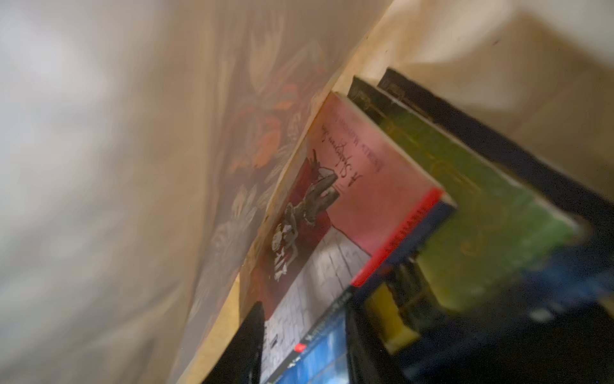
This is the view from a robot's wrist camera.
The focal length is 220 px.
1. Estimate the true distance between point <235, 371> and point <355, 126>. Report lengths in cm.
10.4 cm.
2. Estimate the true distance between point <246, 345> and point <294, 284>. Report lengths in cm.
5.2 cm.
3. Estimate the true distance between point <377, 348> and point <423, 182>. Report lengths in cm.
5.3 cm.
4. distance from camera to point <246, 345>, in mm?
70 mm.
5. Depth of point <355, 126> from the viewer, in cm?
11.2 cm.
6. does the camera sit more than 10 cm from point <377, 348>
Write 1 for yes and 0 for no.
0
